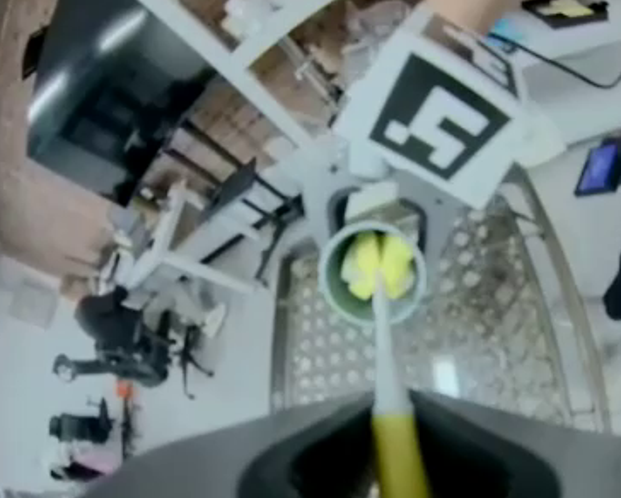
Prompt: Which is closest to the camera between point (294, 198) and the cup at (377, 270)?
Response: The cup at (377, 270)

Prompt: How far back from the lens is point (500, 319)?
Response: 29.9cm

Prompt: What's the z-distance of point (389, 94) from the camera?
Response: 9.6cm

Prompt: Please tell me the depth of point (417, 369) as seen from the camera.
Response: 35.6cm

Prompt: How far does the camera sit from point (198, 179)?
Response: 175.7cm

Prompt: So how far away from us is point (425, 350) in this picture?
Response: 36.0cm

